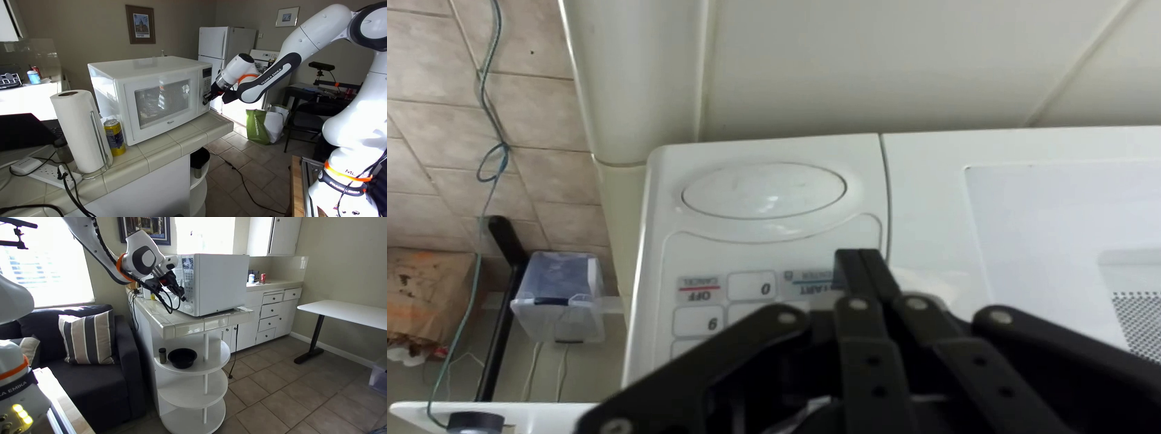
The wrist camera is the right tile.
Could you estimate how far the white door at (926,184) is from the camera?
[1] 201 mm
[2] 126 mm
[1] 201 mm
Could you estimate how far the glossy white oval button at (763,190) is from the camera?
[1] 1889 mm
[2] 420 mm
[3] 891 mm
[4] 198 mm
[4] 198 mm
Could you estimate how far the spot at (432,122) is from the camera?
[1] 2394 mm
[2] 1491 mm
[2] 1491 mm
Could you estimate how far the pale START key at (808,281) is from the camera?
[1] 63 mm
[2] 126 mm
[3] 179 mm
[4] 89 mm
[3] 179 mm
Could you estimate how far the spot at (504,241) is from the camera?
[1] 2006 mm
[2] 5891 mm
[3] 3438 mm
[1] 2006 mm
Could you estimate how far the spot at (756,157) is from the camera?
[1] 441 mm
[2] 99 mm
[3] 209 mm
[3] 209 mm
